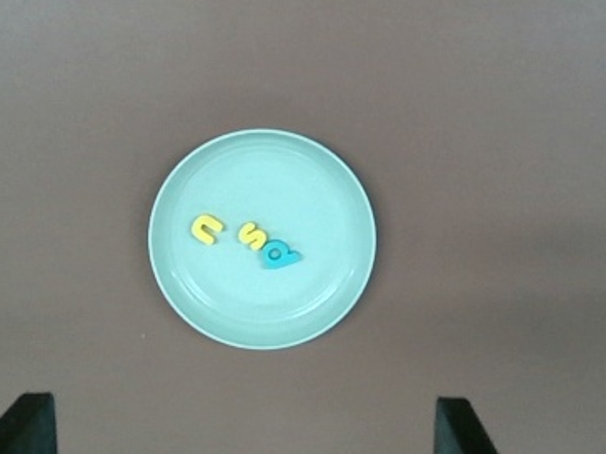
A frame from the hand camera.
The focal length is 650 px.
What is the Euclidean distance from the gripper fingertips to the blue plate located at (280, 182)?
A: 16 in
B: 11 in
A: 16 in
